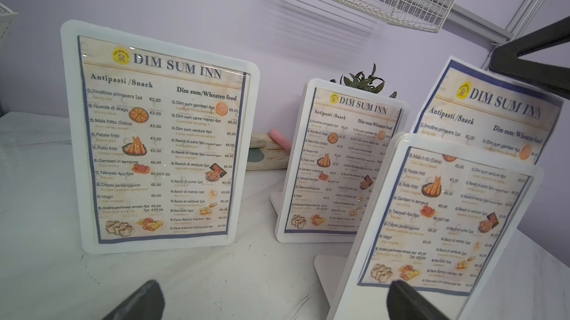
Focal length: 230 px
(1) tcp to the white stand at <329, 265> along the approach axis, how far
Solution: about 171 mm
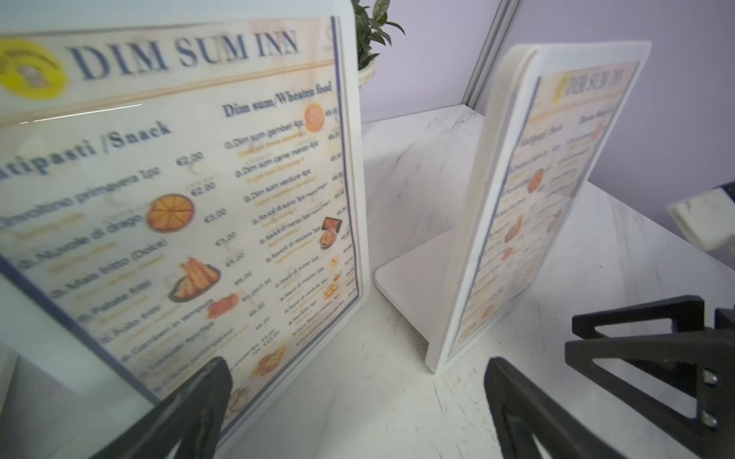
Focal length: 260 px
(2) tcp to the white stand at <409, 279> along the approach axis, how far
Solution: about 163 mm
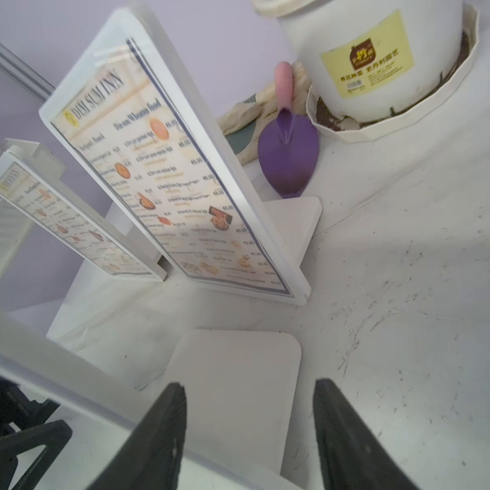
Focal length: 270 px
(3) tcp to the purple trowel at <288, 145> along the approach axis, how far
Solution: about 263 mm
